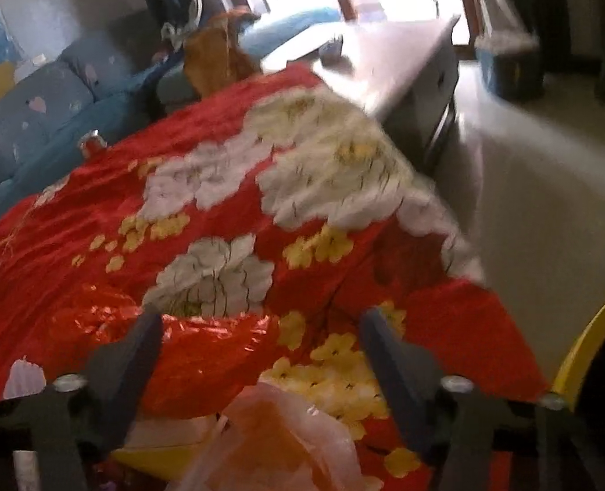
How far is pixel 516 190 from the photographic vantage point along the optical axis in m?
0.97

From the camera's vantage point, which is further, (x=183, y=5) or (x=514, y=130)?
(x=183, y=5)

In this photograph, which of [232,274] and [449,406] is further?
[232,274]

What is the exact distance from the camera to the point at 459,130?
50.00 inches

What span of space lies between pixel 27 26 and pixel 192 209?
3017mm

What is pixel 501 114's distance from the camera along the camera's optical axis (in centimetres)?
125.4

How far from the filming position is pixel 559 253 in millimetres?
771

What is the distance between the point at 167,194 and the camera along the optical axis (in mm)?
373

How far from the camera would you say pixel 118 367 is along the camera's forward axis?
0.251 ft

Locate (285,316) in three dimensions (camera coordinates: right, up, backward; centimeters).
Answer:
(-1.0, -4.3, -21.2)

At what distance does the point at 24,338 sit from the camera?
0.884 ft

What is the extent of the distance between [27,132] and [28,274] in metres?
2.21

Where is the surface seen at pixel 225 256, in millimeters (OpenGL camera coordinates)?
(-57, -9, -261)

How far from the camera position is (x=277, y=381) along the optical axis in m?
0.19

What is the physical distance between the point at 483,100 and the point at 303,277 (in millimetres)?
1553

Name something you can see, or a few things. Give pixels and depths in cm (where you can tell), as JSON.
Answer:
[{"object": "pale plastic bag", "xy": [267, 473], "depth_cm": 11.0}, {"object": "crinkled red plastic bag", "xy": [208, 351]}]

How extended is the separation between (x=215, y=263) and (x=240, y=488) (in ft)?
0.58

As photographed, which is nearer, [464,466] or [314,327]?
[464,466]
